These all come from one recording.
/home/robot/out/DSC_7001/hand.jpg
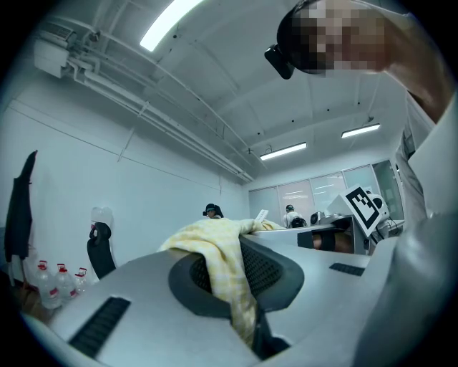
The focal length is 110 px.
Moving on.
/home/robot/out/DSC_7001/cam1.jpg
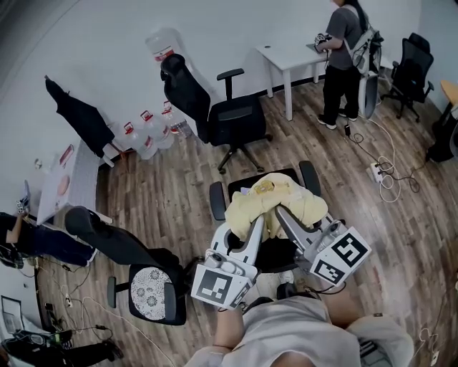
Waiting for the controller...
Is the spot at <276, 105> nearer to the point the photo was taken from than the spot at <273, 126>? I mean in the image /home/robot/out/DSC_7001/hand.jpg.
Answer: yes
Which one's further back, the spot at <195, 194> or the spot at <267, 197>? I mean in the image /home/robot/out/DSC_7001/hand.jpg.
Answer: the spot at <267, 197>
